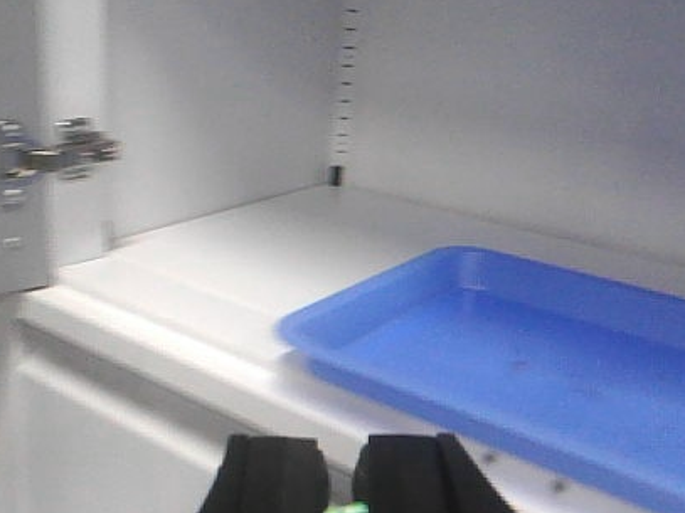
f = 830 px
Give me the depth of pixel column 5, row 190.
58.8 cm
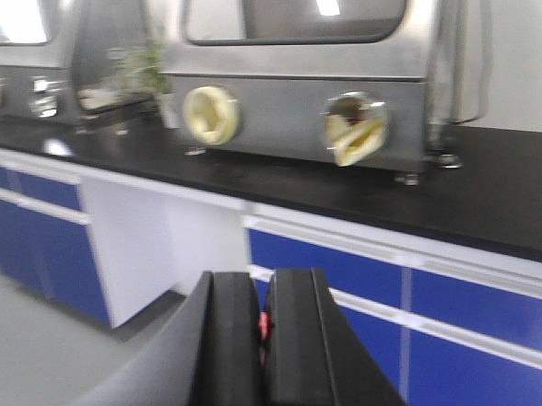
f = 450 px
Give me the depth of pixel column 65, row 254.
162.9 cm
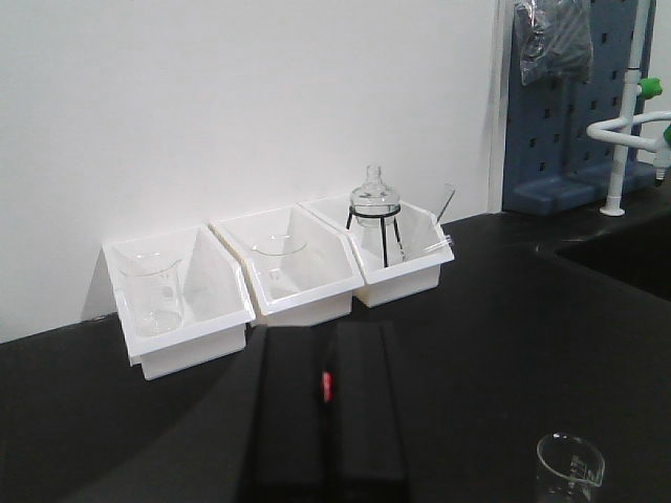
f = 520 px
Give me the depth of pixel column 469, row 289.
79.9 cm
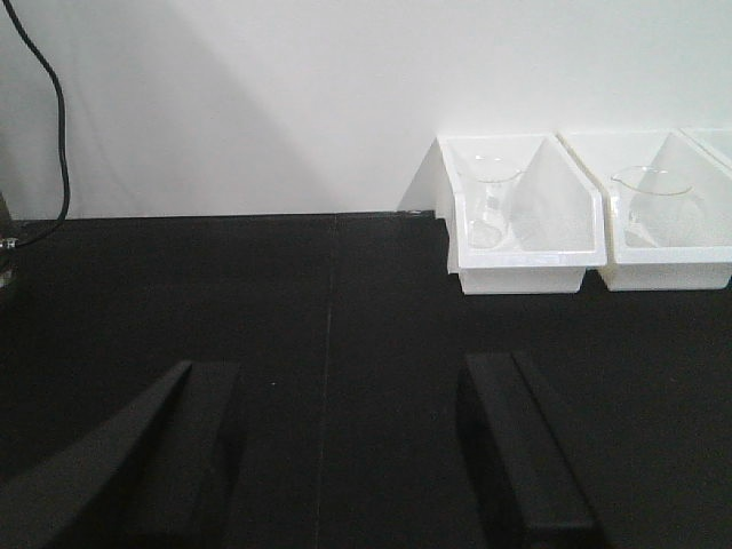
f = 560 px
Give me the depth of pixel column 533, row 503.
7.5 cm
